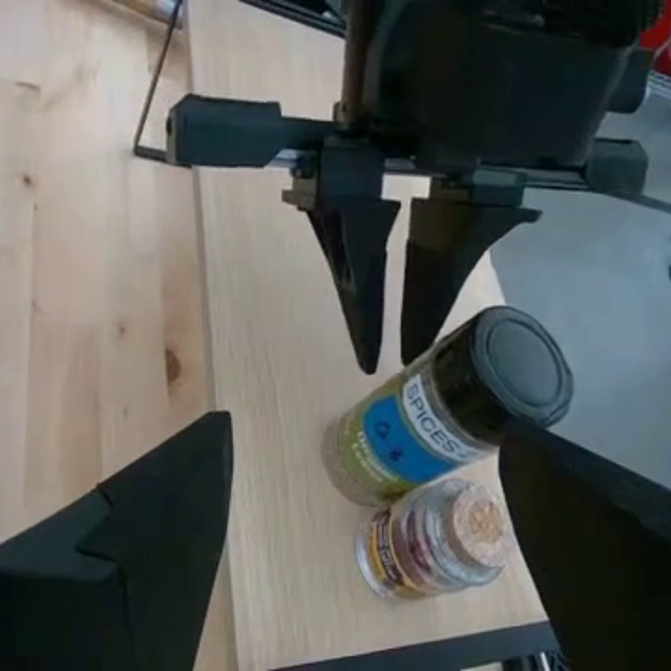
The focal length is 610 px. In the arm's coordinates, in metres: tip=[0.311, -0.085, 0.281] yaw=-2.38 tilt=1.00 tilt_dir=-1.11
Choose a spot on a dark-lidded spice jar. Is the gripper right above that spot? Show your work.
Dark-lidded spice jar: at (487, 381)
Spot straight below the gripper: (110, 635)
Error right in the picture ≈ 0.066 m
Error up in the picture ≈ 0.048 m
Picture right, in the arm's axes = (cos(yaw), sin(yaw)) = (cos(-2.38), sin(-2.38)) = (-0.724, -0.690)
Picture up, in the arm's axes = (-sin(yaw), cos(yaw)) = (0.690, -0.724)
Move = error right · picture right + error up · picture up = 0.066 · (-0.724, -0.690) + 0.048 · (0.690, -0.724) = (-0.015, -0.080) m
New position = tip + move = (0.311, -0.085) + (-0.015, -0.080) = (0.296, -0.165) m
Distance to move = √((-0.015)² + (-0.080)²) = 0.081 m
Lined up (within 0.02 m)? 0.081 ≥ 0.02, so no
